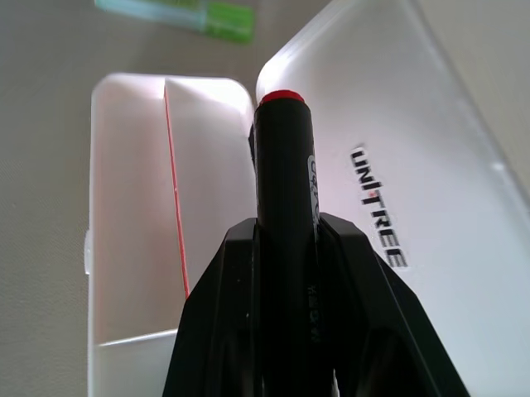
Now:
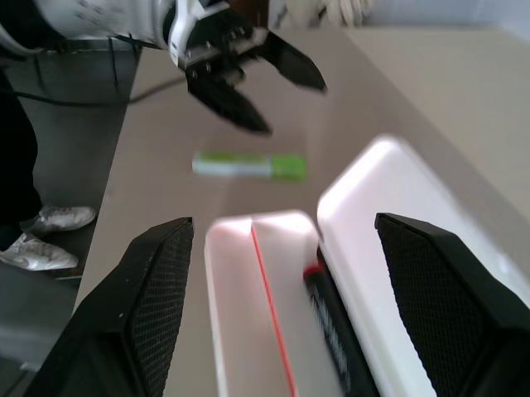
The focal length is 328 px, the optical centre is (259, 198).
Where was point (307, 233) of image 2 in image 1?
[242, 111]
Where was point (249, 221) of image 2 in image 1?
[162, 80]
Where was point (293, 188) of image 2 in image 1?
[234, 51]
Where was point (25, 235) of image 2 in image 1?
out of view
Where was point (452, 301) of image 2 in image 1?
on the gripper
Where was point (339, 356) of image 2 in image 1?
hidden
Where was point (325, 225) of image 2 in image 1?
hidden
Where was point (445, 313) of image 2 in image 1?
on the gripper
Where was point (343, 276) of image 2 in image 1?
hidden
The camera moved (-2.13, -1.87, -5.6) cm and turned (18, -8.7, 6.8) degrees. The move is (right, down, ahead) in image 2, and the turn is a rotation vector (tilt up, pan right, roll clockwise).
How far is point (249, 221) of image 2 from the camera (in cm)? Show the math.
Same point in image 1: (162, 80)
Lens distortion: small
With the camera's turn undone = (162, 80) rotated by (-18, 8.7, -6.8) degrees = (212, 198)
Disparity in x = 212 − 249 = -37 px
Pixels from centre = 212 − 259 = -47 px
Depth = (focal length × move right − pixels from centre × move ahead) ÷ disparity = (328 × (-2.13) − (-47) × (-5.6)) ÷ (-37) = (-698.64 − 263.2) ÷ (-37) = -961.84 ÷ (-37) = 26.0 cm
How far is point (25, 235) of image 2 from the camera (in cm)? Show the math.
Same point in image 1: out of view, so can't triangulate
Depth ≈ 94.5 cm
